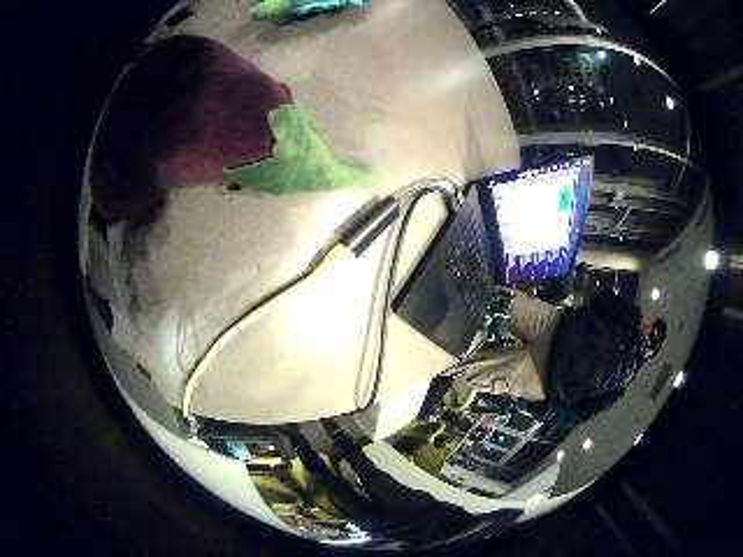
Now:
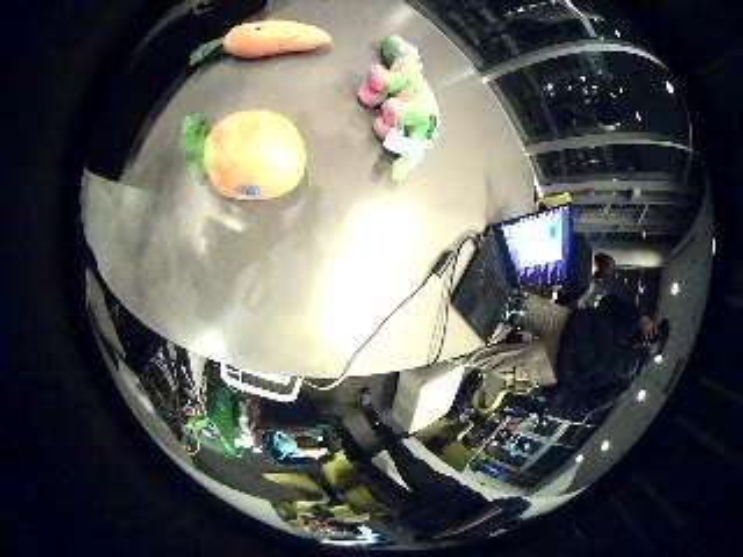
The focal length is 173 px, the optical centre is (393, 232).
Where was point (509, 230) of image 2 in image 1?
[500, 193]
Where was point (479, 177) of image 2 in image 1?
[454, 108]
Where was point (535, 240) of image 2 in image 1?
[537, 210]
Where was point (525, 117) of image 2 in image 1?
[508, 105]
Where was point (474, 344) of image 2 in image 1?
[443, 364]
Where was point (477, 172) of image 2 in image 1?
[451, 100]
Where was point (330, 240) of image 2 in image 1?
out of view
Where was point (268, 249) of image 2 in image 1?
out of view
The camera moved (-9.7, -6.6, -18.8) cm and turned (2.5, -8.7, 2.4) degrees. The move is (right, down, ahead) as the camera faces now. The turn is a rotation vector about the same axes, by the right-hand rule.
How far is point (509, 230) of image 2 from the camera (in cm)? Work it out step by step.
In image 1: (500, 193)
Lens distortion: too large to triangulate
Depth ≈ 43.8 cm
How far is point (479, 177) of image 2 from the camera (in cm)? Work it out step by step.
In image 1: (454, 108)
Lens distortion: too large to triangulate
Depth ≈ 43.9 cm
